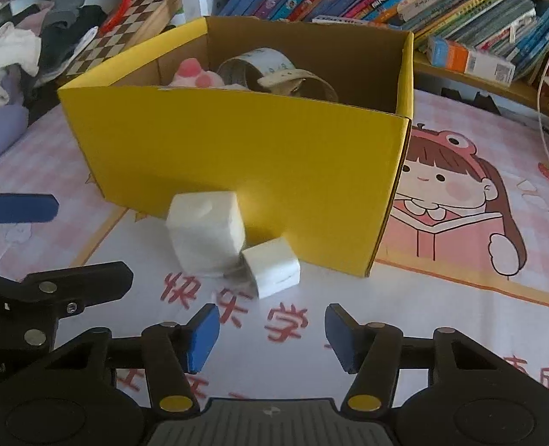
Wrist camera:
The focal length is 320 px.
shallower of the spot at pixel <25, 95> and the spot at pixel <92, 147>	the spot at pixel <92, 147>
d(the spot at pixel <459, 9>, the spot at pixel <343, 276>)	19 in
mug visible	0
